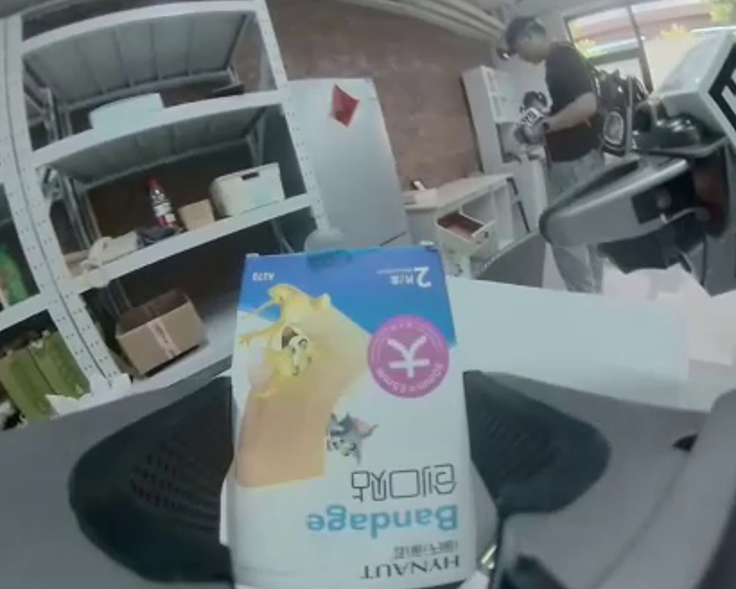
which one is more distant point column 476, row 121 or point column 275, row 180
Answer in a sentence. The more distant is point column 476, row 121.
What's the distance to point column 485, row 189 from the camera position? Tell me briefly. 2.09 m.
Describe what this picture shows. A gripper holds an upside-down box of cartoon-themed bandages in a room with metal shelves on the left and a person in a dark shirt standing in the background on the right.
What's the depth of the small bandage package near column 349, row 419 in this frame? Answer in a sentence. Its depth is about 0.08 m.
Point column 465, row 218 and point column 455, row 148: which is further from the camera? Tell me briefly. Point column 455, row 148.
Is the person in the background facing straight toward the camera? No, they are looking down and to the side.
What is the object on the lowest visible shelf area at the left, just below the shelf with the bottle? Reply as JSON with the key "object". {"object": "open cardboard box"}
